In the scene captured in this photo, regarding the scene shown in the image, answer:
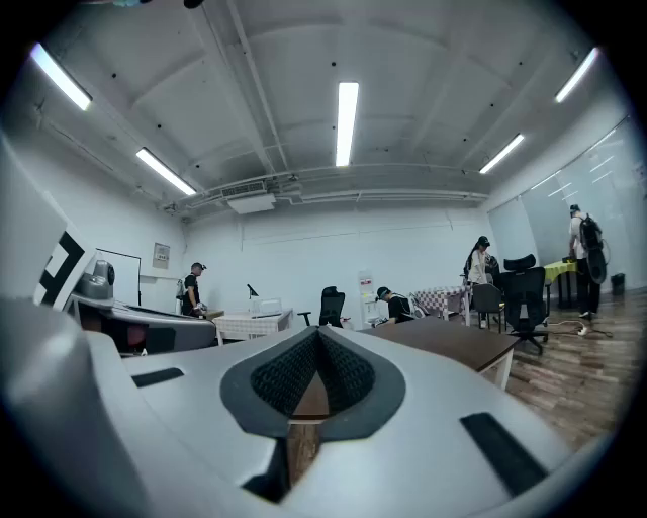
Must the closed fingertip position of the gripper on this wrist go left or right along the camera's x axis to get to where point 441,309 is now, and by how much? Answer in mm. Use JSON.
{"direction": "right", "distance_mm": 1972}

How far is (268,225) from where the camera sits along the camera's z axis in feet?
10.561

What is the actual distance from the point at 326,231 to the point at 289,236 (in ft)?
2.525

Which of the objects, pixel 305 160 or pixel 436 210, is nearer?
pixel 305 160

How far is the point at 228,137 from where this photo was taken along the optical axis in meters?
1.853

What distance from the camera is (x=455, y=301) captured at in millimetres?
2037

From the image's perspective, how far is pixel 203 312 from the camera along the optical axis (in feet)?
7.983

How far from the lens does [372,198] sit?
290.8 centimetres

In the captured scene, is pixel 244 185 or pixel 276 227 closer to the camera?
pixel 244 185

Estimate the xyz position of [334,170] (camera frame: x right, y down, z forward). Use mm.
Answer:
(285, -1633, 2846)

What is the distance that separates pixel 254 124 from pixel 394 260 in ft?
11.241

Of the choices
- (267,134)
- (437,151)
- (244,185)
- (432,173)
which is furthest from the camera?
(432,173)

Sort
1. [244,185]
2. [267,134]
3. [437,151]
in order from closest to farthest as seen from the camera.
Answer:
[267,134], [244,185], [437,151]

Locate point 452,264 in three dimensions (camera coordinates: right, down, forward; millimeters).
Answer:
(3123, 297, 2939)

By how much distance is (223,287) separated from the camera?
291.3 cm

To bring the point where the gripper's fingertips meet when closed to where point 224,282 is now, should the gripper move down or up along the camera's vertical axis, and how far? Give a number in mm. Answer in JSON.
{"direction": "down", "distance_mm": 607}

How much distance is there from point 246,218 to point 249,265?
3.633 feet

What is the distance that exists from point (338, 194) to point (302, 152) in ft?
3.540

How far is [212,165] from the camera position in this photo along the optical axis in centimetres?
224.3

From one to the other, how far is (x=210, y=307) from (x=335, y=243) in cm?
302.9

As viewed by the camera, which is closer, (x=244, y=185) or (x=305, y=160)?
(x=244, y=185)

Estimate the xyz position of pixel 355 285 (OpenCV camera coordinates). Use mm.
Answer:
(692, 661, 2905)

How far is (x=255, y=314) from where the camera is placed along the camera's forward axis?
1.902m

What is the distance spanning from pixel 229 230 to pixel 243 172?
132.6cm

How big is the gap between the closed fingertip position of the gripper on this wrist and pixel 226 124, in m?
2.812

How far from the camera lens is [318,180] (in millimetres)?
3084

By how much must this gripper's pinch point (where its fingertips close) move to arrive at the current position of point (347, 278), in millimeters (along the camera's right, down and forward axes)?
(543, 471, 2833)
